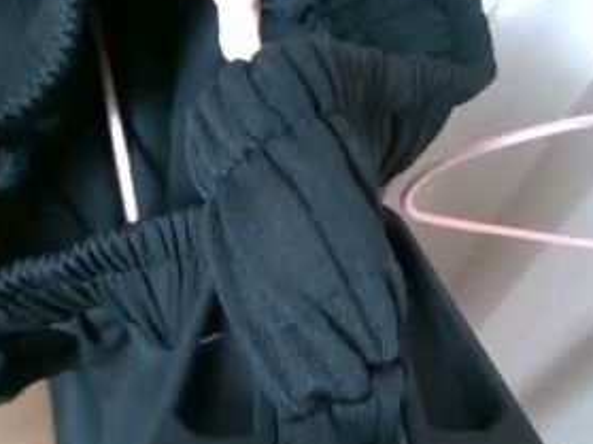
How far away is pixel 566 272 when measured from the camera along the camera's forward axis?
784 mm

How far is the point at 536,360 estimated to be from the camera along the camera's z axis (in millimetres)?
889

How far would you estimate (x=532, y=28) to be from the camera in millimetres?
655

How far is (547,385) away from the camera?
2.997 ft
